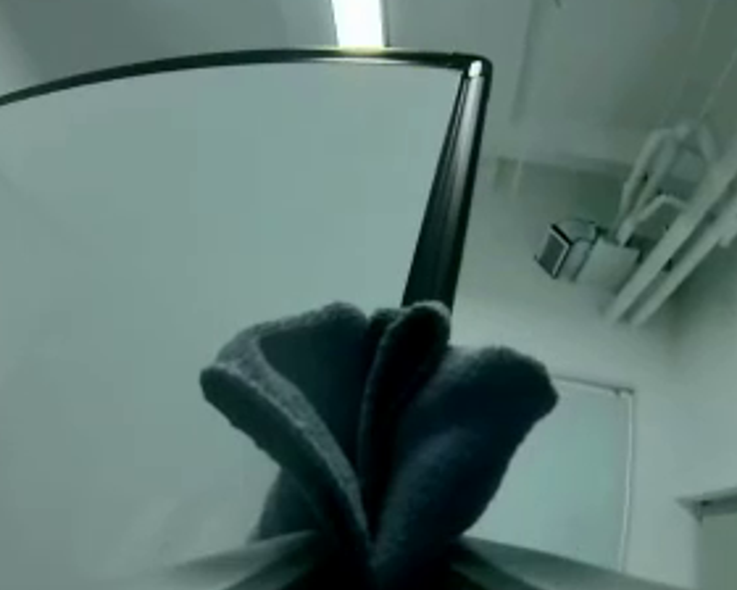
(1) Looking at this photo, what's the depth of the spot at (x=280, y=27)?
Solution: 86.9in
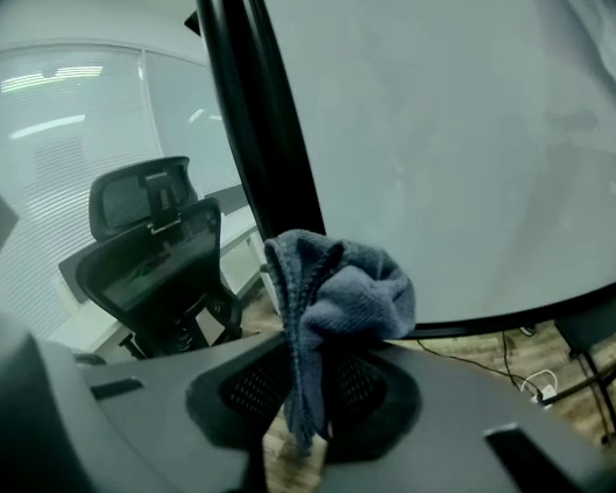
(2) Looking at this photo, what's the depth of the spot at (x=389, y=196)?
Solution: 3.3in
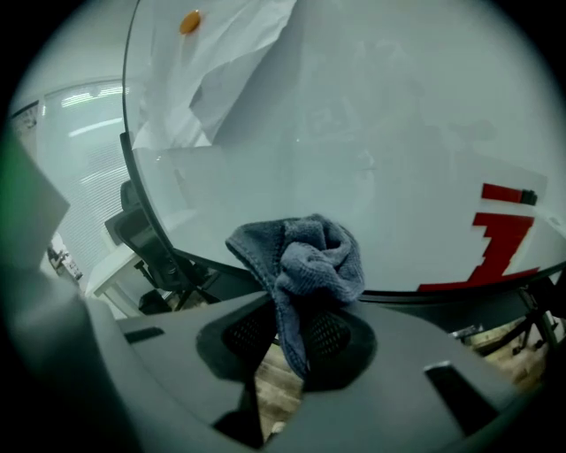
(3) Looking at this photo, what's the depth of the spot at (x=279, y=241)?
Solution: 4.0in
